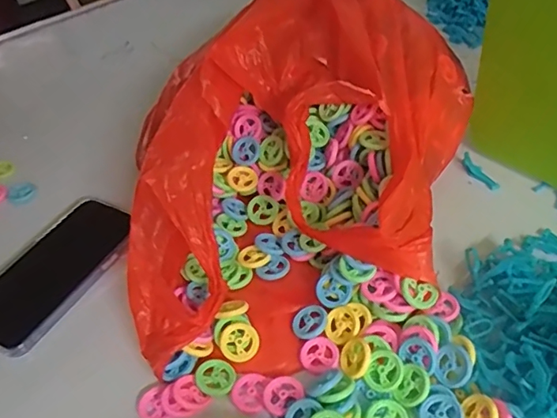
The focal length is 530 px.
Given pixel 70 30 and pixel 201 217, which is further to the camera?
pixel 70 30

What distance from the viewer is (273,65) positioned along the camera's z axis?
1.765 ft

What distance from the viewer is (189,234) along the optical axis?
1.345 feet

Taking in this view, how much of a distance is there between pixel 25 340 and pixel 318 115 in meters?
0.325

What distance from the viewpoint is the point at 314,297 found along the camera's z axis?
42.9cm

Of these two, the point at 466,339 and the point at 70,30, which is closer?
the point at 466,339

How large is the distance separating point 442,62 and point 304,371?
1.029 feet

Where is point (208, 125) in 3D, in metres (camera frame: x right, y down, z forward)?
(-0.058, -0.070, 0.451)

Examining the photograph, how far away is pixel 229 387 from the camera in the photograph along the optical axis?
1.266ft

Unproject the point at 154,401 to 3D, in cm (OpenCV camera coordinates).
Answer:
(-9.0, 14.0, 38.4)

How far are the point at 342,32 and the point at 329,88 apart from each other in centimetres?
6.1

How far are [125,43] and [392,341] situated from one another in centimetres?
79.6

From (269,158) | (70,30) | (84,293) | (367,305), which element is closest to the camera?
(367,305)

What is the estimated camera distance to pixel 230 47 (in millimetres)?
509

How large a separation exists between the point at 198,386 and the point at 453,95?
348 millimetres

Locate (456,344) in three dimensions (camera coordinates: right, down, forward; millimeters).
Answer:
(128, 97, 368)

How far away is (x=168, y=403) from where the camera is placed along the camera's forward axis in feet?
1.236

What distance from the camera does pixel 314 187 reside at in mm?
495

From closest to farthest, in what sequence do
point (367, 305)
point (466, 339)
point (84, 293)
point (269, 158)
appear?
point (466, 339)
point (367, 305)
point (84, 293)
point (269, 158)

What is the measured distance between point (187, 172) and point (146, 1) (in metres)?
0.665

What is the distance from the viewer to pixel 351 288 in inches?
16.42

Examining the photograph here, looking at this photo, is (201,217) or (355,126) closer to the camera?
(201,217)

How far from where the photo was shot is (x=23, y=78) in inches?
36.39
